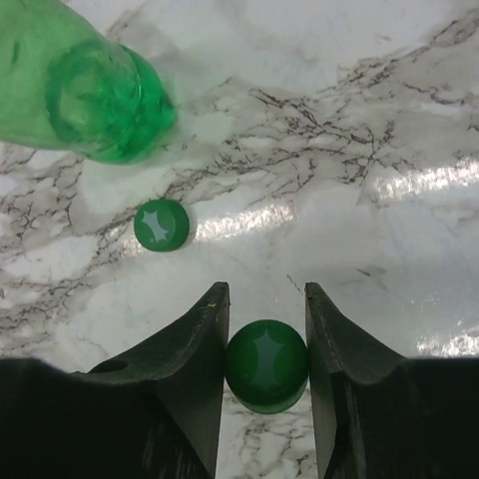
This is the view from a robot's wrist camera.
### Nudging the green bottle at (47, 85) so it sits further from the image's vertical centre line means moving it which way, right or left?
left

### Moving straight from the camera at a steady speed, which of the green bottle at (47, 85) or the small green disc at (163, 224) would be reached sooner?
the green bottle

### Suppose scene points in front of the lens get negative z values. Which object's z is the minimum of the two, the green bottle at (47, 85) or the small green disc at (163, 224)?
the small green disc

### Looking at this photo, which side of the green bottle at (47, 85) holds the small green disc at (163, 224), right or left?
right

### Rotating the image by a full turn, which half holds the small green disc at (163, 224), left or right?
left

